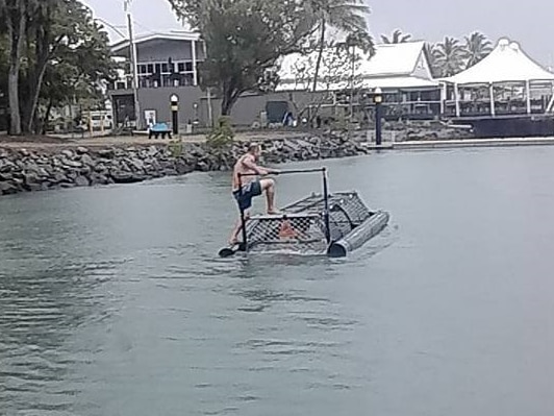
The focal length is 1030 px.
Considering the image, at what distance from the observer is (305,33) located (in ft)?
166

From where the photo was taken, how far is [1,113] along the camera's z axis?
153 feet

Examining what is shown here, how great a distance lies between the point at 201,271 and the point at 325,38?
42381mm

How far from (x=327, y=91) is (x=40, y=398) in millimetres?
48229

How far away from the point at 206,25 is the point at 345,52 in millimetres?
9684

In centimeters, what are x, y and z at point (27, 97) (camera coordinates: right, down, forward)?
(-969, -429, 4057)

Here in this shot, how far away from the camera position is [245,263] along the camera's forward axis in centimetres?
1382

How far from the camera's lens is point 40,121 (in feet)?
155

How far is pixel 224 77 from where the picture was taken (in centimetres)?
4924

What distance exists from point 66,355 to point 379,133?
43.4 m

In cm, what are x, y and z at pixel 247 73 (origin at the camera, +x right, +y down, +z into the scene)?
(-140, -637, 4908)

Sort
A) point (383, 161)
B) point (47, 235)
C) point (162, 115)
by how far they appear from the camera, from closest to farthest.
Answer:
point (47, 235)
point (383, 161)
point (162, 115)

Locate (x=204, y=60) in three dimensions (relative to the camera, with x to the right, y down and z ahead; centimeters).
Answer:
(-361, -733, 5178)

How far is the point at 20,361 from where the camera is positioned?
29.7ft

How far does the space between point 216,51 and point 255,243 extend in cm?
3490

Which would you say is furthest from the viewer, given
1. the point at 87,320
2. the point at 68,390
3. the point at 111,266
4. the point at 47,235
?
the point at 47,235

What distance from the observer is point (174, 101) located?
42073 mm

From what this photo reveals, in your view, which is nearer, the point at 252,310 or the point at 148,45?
the point at 252,310

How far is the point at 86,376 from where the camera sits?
846 cm

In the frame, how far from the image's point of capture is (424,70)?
66.2 m

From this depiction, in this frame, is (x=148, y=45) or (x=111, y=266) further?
(x=148, y=45)

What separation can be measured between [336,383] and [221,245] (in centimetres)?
791
